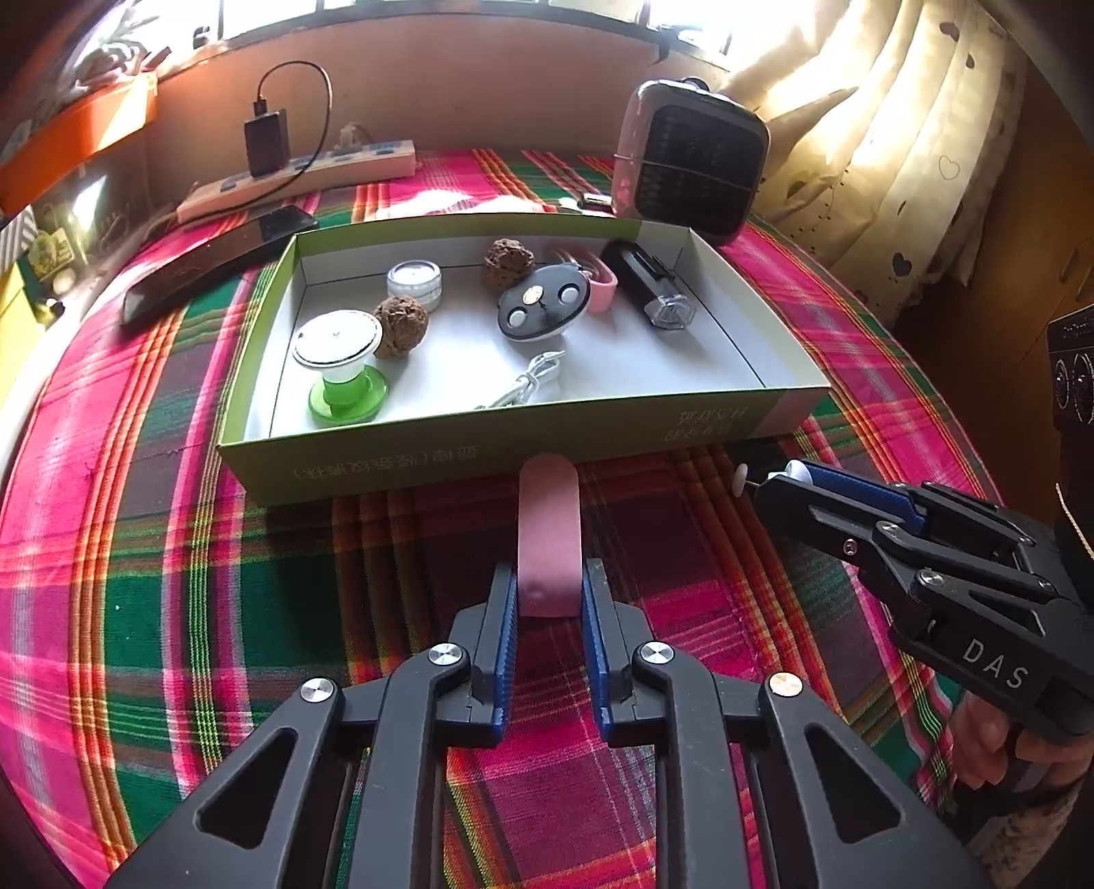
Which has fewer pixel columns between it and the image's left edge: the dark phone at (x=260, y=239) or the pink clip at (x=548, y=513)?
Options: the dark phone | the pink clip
the dark phone

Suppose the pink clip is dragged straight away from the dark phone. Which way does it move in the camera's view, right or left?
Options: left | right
right

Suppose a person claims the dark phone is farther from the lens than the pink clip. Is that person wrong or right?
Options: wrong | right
right

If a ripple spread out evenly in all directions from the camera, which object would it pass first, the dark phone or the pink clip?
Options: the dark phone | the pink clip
the pink clip

